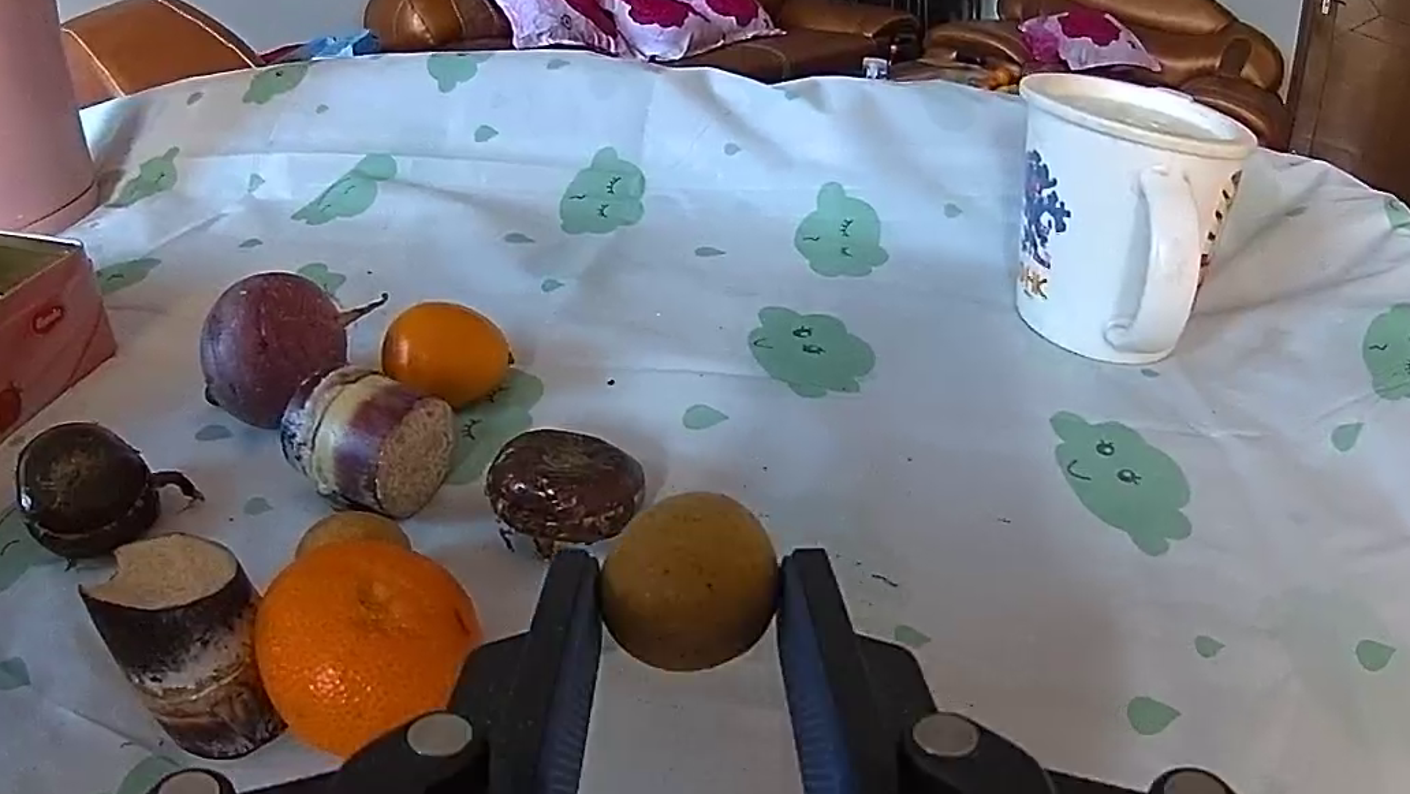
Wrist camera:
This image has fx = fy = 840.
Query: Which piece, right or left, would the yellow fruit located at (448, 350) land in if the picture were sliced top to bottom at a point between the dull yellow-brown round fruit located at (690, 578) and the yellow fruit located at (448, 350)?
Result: left
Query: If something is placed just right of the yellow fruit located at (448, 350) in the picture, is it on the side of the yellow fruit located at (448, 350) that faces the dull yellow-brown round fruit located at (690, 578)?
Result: yes
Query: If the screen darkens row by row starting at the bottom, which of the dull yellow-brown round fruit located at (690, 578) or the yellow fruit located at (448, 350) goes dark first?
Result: the dull yellow-brown round fruit
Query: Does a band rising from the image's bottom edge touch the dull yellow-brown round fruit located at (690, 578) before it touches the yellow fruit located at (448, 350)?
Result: yes
